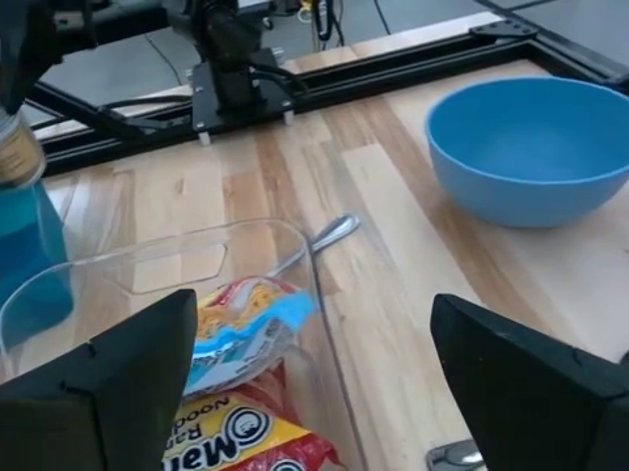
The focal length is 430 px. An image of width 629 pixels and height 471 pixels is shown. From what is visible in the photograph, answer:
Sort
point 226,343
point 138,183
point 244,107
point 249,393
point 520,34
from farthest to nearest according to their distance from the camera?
point 520,34 > point 244,107 > point 138,183 > point 249,393 > point 226,343

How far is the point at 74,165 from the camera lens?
0.516 metres

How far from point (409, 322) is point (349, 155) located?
217 mm

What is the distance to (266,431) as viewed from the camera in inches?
7.15

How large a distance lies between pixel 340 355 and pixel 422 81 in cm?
39.5

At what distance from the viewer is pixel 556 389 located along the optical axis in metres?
0.068

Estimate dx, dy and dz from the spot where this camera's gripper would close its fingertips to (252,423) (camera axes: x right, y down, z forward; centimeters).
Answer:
(-2.9, 6.4, 7.7)

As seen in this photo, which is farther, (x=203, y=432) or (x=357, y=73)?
(x=357, y=73)

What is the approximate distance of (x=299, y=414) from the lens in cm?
26.4

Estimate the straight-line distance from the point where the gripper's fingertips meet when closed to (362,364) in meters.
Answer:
0.189

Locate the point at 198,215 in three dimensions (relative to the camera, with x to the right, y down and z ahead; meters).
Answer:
(-0.117, -0.020, 0.419)

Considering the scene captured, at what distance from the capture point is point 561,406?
6.7 cm

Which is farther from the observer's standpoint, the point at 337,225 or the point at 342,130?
the point at 342,130

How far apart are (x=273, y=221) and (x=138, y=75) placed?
105.96 inches

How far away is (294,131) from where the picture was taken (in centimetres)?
51.2

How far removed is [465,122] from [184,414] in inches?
12.94

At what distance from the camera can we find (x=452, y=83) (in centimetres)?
54.2

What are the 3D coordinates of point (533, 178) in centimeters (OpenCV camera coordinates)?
(18.8, -4.9, 38.3)

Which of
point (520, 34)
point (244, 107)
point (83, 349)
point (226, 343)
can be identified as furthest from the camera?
point (520, 34)

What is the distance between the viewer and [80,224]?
1.425 ft

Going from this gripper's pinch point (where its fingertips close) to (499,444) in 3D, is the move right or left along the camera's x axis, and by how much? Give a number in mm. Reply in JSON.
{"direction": "right", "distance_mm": 34}

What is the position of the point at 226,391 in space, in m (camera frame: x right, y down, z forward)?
(-0.044, 0.077, 0.205)

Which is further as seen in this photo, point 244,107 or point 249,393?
point 244,107

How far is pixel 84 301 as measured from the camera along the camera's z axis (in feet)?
1.161

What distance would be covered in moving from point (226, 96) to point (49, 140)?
10.09 inches

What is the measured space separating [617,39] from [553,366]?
3.069 m

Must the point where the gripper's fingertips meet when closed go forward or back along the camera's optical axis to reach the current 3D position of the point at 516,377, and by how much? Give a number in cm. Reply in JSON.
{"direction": "back", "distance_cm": 3.3}
